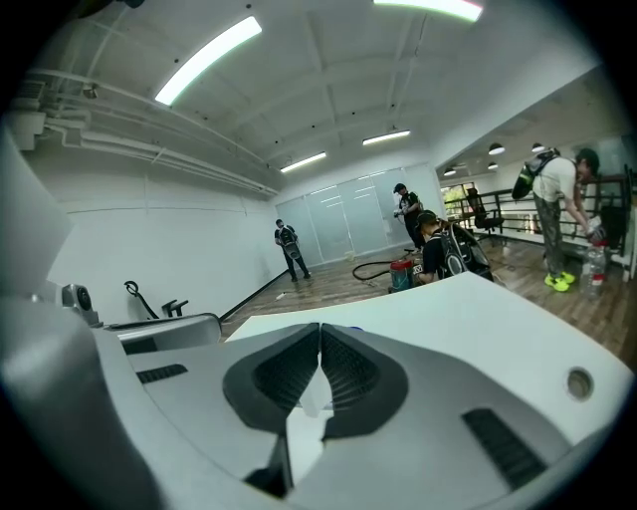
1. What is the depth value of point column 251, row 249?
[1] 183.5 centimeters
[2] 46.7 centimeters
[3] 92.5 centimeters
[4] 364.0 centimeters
4
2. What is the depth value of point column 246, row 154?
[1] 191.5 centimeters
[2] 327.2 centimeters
2
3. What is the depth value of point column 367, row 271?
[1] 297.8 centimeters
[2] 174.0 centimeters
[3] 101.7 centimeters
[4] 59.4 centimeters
1
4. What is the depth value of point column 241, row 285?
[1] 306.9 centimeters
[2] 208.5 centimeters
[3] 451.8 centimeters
1
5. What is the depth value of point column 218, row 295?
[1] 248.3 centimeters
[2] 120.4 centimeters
1
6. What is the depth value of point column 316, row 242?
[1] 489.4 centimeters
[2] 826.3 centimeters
1
